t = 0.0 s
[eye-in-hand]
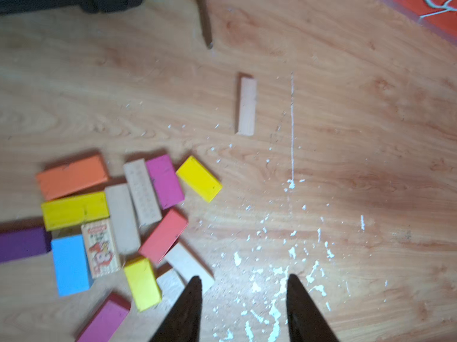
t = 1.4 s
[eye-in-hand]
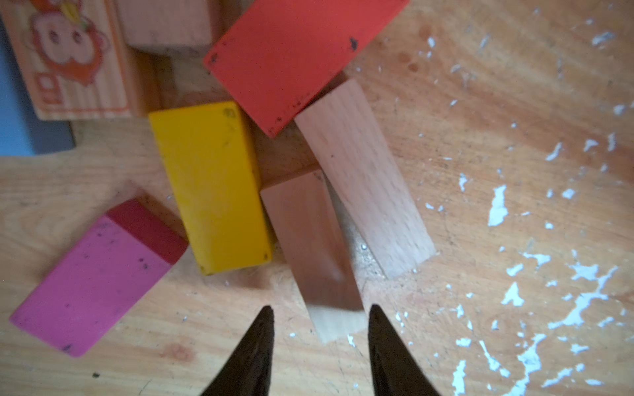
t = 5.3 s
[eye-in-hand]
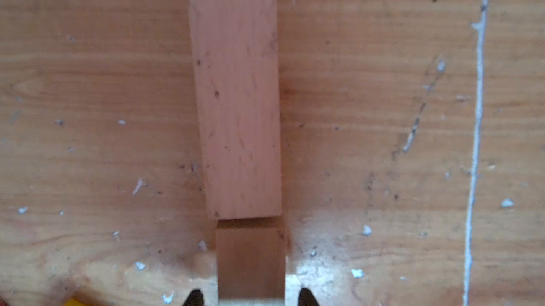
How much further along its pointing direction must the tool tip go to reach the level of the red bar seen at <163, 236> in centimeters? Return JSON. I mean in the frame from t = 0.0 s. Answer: {"result_cm": 13}
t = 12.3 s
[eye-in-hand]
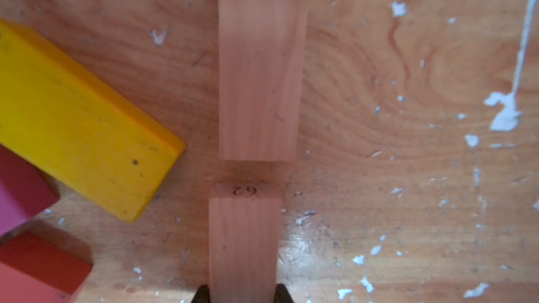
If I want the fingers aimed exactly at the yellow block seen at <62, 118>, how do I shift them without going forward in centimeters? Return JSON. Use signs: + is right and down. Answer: {"right_cm": -5, "down_cm": -7}
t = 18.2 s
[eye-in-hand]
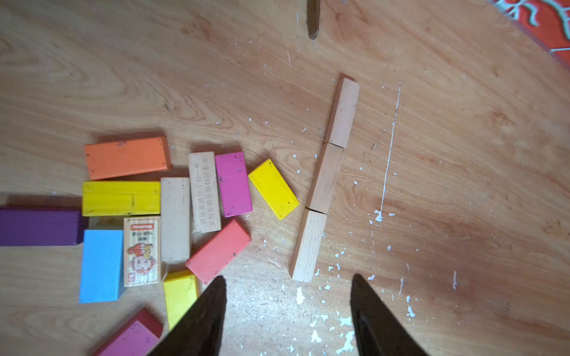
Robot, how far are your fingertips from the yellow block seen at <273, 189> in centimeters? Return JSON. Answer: {"result_cm": 13}
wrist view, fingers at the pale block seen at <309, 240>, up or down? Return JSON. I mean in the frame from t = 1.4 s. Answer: {"result": "up"}
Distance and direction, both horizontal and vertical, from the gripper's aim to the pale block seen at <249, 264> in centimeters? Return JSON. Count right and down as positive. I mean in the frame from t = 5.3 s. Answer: {"right_cm": 0, "down_cm": -2}
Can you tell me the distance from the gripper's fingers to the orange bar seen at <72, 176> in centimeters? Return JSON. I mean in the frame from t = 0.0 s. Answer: {"result_cm": 23}
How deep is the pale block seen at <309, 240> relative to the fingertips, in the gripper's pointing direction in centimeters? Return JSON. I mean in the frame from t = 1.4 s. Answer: {"result_cm": 1}
